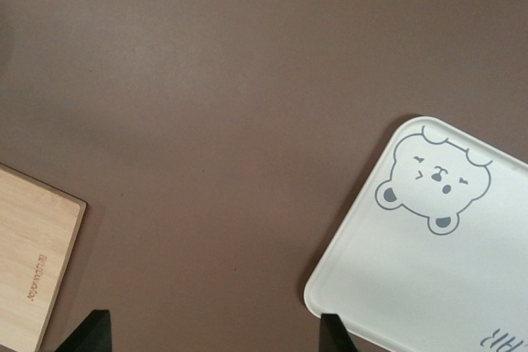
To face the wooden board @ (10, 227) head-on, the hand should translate 276 millimeters to the left and 2 millimeters up.
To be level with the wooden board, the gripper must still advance 278 millimeters.
